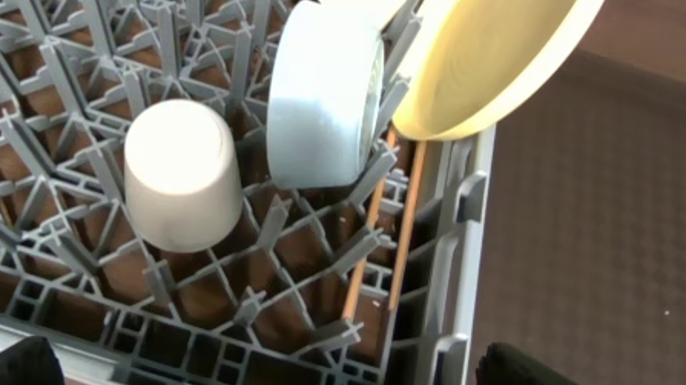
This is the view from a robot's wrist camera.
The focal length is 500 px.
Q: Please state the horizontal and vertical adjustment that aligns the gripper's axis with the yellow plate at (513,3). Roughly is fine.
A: Right: 16cm, up: 4cm.
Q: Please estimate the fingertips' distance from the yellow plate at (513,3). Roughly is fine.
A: About 33cm.
